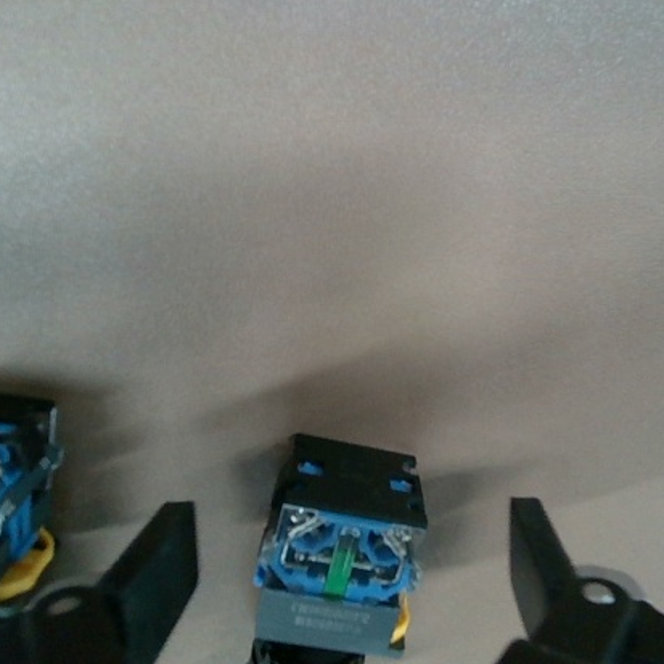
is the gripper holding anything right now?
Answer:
no, nothing between its open fingers is gripped
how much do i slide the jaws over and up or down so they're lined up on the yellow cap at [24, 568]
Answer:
left: 0.077m; down: 0.003m
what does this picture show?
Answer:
a black gripper's two fingers are on either side of a small black, blue and grey electrical-looking part on a plain greyish-beige surface, with a similar part partly visible at the left edge.
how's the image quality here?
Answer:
it's a bit soft and grainy, with uneven lighting and blurry shadows on the surface.
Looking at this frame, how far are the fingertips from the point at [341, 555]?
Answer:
about 0.023m
